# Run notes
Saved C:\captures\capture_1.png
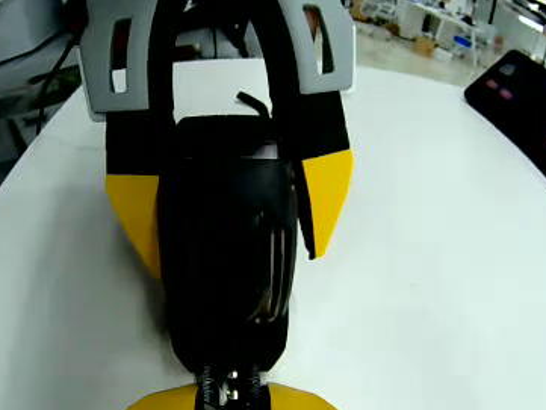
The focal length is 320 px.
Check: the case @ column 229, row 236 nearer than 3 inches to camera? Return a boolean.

false

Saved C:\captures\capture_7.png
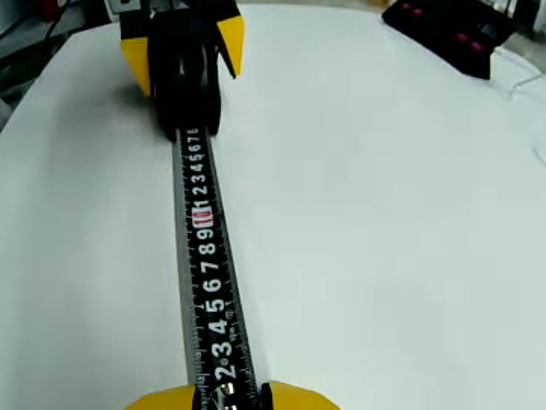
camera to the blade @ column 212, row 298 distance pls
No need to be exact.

~5 inches

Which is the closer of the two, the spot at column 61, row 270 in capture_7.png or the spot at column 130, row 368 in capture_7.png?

the spot at column 130, row 368 in capture_7.png

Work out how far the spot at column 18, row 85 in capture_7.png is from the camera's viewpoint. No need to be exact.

~39 inches

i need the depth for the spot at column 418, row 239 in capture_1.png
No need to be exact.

~8 inches

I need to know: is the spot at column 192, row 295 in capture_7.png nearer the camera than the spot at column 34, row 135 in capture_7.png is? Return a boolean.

true

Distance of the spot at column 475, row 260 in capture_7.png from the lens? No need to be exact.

~7 inches

